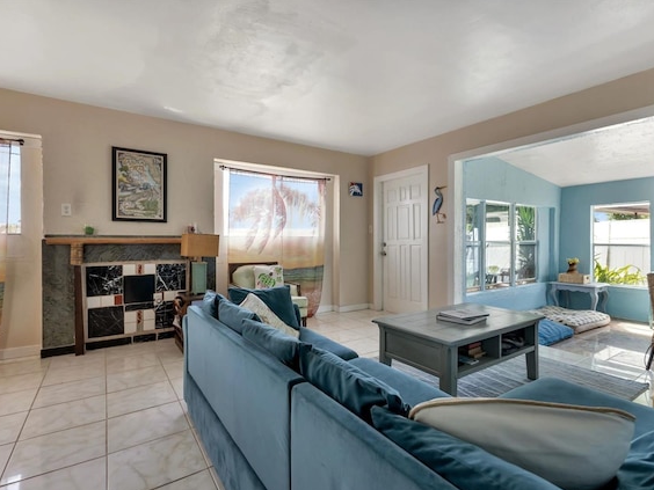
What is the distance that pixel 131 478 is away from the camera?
1583 millimetres

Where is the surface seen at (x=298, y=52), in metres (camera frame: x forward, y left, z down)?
(2.41, 0.21, -1.41)

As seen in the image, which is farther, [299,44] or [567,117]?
[567,117]

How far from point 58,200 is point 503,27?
406cm

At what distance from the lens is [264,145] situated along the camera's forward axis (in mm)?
4402

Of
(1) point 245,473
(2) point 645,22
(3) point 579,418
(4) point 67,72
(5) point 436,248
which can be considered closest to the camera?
(3) point 579,418

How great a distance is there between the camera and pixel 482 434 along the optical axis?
70cm

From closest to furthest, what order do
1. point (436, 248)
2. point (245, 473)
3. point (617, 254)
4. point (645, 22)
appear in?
point (245, 473)
point (645, 22)
point (436, 248)
point (617, 254)

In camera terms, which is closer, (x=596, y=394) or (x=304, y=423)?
(x=304, y=423)

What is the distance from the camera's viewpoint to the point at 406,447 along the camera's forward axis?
688 mm

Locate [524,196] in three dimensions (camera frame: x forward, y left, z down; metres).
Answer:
(5.39, -3.27, -0.81)

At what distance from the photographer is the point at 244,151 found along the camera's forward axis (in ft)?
14.0

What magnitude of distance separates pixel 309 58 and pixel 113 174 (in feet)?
7.98

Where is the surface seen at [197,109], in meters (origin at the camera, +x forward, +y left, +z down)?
(3.46, 1.35, -1.42)

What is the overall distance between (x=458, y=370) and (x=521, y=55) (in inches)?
91.7

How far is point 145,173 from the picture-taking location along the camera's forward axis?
143 inches

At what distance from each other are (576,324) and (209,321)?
4.56 metres

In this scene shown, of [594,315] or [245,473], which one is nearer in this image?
[245,473]

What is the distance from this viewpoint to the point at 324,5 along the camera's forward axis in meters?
1.93

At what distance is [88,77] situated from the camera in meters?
2.80

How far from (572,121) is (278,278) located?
3506mm

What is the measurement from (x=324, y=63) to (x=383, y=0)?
73cm

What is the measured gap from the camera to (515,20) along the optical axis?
2.05 metres
